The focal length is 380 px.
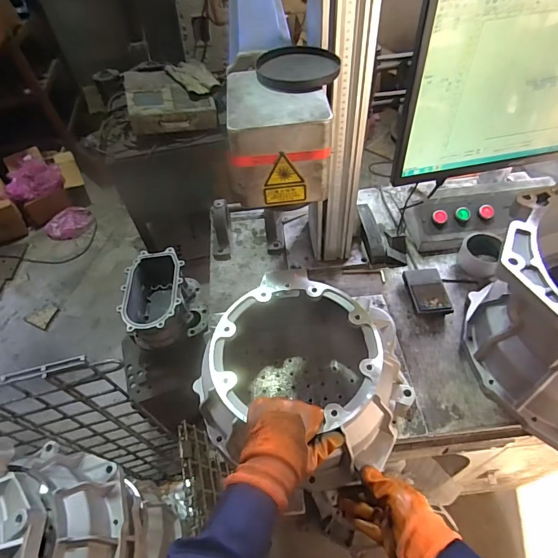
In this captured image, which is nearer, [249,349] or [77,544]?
[77,544]

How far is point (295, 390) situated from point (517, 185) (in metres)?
0.676

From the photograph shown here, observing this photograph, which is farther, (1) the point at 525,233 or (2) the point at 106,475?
(2) the point at 106,475

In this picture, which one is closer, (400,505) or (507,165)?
(400,505)

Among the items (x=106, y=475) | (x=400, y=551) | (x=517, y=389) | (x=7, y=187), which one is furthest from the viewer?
(x=7, y=187)

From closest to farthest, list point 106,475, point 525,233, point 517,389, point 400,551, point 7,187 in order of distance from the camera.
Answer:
point 400,551 → point 525,233 → point 517,389 → point 106,475 → point 7,187

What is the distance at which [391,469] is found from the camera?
105.3 cm

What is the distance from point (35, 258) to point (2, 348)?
19.14 inches

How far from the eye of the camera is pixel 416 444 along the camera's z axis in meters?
0.612

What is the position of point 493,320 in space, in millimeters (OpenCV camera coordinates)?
(345, 67, 618)

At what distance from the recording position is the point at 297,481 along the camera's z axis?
1.380ft

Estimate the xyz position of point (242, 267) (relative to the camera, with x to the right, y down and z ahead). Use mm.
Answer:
(-79, -25, 837)

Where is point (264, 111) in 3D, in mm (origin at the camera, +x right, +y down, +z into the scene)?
(-14, -160, 367)

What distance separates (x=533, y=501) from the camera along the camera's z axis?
4.293 feet

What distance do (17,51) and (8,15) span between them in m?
0.161

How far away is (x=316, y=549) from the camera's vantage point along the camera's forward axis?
3.759 ft

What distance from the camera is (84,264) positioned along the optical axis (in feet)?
6.344

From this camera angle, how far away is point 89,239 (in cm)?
204.7

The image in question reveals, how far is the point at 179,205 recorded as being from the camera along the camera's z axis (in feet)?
6.075

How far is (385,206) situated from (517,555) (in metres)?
1.150

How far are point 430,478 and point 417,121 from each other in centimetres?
90.8

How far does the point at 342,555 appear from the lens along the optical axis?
1.134 meters

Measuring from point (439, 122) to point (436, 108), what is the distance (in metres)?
0.027
